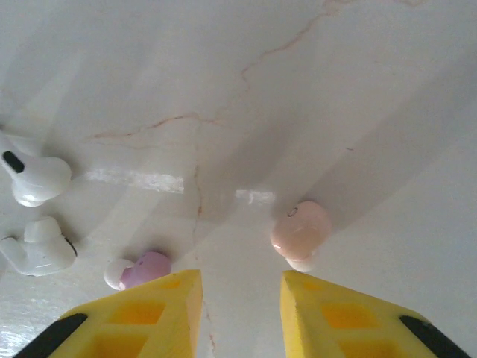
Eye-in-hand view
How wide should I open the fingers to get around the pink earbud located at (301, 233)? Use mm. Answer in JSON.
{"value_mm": 17}
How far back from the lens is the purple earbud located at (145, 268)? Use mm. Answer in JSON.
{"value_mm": 110}
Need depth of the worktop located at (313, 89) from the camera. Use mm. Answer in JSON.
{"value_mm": 86}
